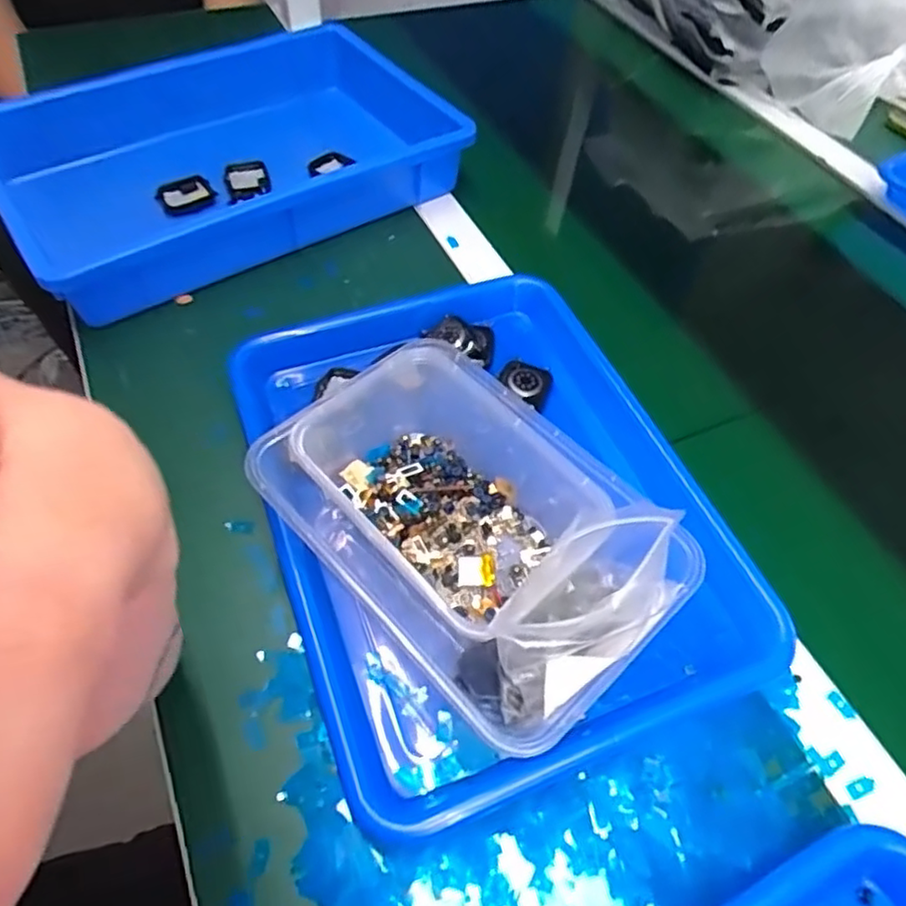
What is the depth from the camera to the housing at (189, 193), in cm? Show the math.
Opposite edges: (159, 204), (213, 189)
Physical span across the line of sight ≈ 5.2 cm
Span in pixels = sqrt((213 - 159)^2 + (204 - 189)^2) = 56 px
Focal length ≈ 650 px
Depth = focal length * physical span / span in pixels = 650 * 5.2 / 56 = 60.4 cm
